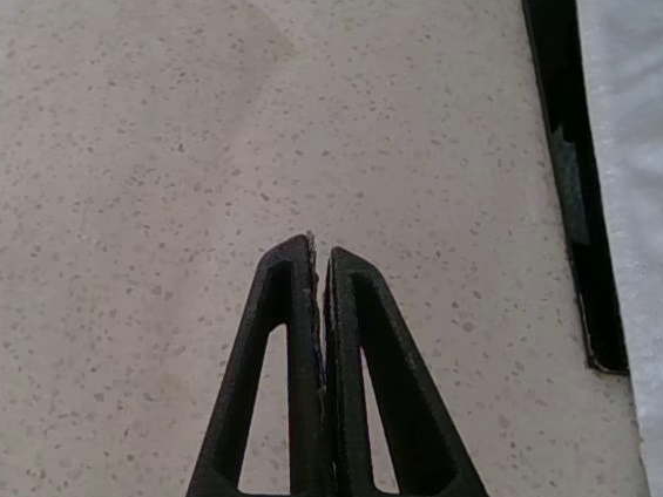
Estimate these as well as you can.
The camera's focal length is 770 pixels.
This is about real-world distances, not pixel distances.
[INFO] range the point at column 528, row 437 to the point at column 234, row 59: 0.198 meters
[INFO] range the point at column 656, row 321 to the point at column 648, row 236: 0.037 meters
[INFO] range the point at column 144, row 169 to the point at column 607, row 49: 0.214 meters
